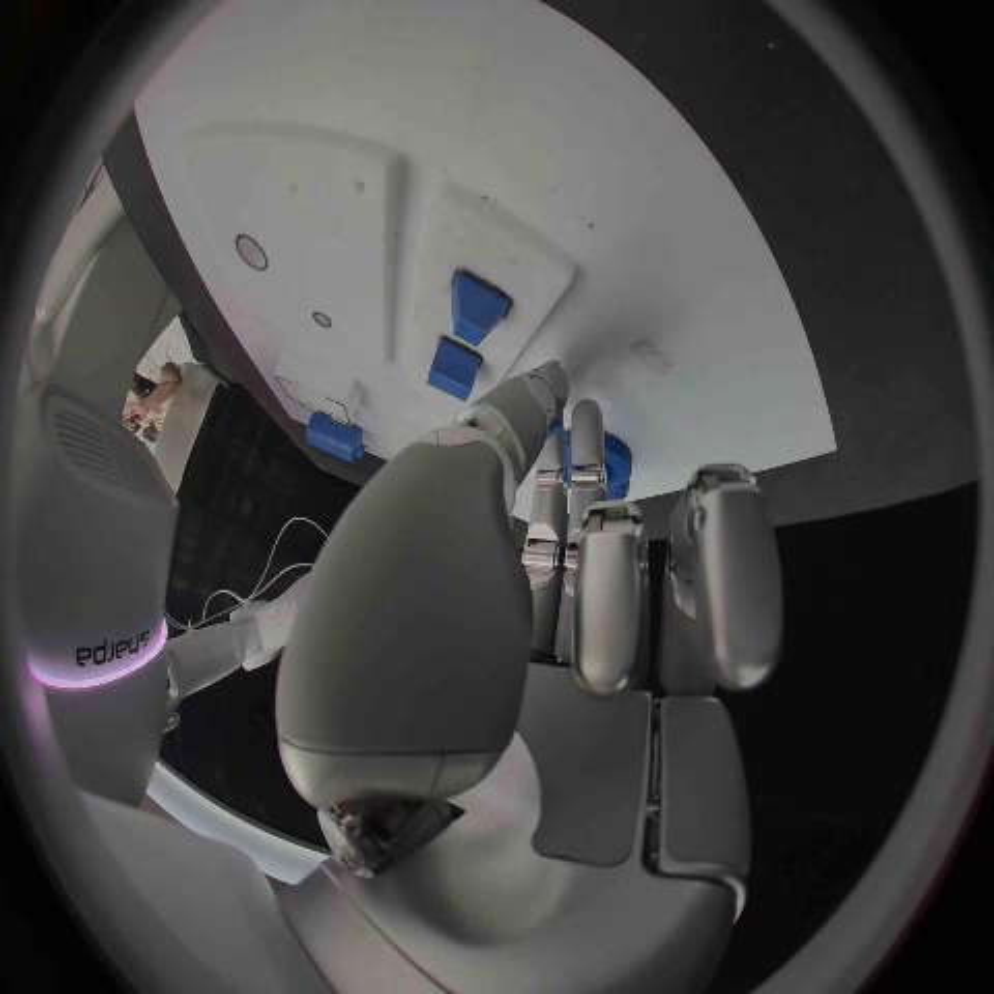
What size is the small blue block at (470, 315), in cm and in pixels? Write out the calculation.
Actual span ≈ 1.9 cm
Edge pixels: (460, 336), (486, 284)
Span in the image = √((486 - 460)² + (336 - 284)²) = 58 px
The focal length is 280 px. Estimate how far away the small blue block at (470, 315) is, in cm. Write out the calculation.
Distance from the camera = focal length × actual span / span in the image = 280 × 1.9 / 58 = 9.2 cm
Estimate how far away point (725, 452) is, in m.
0.140
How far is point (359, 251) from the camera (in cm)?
8.9
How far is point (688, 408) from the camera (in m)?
0.125
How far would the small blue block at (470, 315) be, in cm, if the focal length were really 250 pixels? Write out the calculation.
Distance from the camera = focal length × actual span / span in the image = 250 × 1.9 / 58 = 8.2 cm
